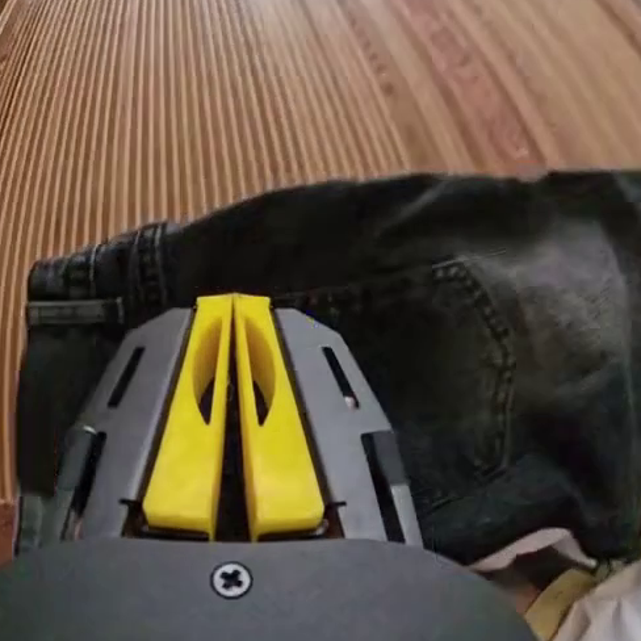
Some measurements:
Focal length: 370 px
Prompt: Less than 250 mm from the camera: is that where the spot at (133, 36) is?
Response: No

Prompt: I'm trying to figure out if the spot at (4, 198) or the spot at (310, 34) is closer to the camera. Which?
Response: The spot at (4, 198)

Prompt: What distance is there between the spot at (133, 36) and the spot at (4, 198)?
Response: About 286 mm

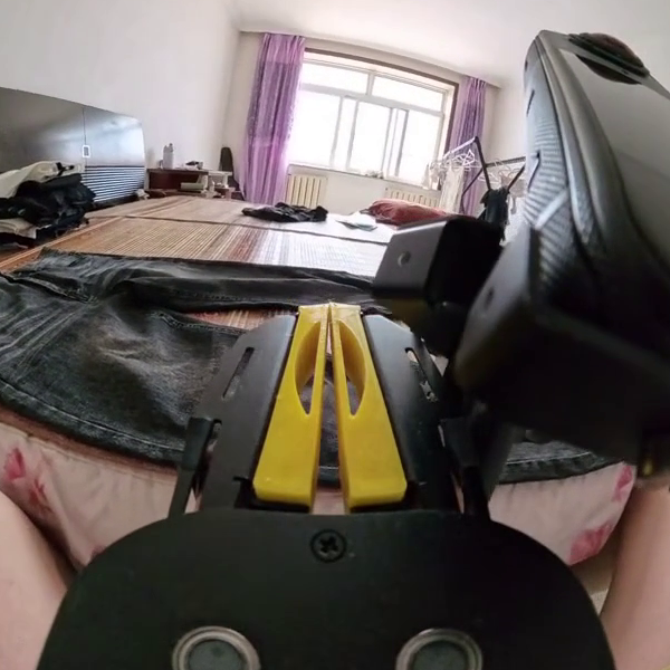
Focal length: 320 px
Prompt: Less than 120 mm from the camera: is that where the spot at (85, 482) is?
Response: No

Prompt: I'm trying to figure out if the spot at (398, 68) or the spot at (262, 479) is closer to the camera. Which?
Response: The spot at (262, 479)

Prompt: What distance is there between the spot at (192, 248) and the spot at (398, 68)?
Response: About 4699 mm

